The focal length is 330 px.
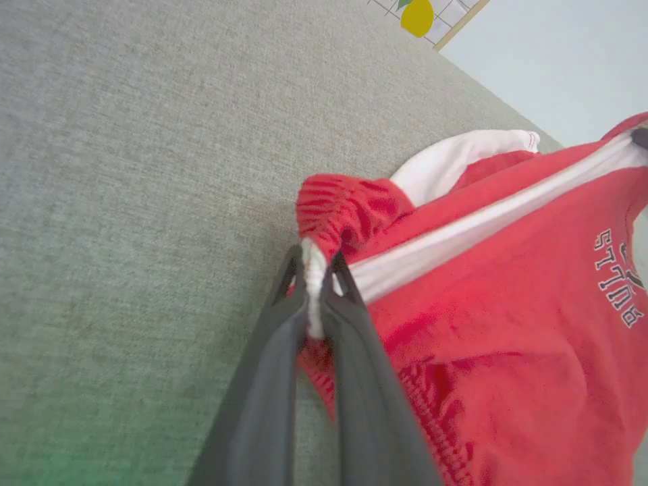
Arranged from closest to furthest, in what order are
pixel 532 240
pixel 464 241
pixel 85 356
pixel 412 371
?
pixel 85 356, pixel 412 371, pixel 464 241, pixel 532 240

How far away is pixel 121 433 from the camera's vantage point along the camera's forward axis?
85mm

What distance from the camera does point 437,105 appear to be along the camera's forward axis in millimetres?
243

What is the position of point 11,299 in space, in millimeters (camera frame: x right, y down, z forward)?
(-81, 15, 79)

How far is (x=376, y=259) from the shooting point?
0.132 meters

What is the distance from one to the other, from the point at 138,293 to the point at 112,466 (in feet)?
0.148

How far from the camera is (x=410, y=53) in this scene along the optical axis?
0.258 m

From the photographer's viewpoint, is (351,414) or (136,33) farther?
(136,33)

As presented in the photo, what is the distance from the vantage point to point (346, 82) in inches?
7.49

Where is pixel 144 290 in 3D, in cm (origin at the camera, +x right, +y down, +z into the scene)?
(-5.5, 1.4, 9.7)

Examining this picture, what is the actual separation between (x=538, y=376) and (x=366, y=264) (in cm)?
10.6

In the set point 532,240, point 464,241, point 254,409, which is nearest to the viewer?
point 254,409

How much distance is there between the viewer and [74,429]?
0.079 metres

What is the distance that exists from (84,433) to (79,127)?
0.092 metres

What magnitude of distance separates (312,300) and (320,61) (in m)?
0.149

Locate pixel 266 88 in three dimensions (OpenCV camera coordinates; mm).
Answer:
(-28, -73, 152)

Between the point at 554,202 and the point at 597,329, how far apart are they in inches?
3.09

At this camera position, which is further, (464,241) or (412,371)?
(464,241)

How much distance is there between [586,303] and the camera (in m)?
0.207

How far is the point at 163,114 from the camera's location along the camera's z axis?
119 millimetres

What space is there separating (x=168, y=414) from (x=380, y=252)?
9.2cm

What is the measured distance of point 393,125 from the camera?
0.199 metres
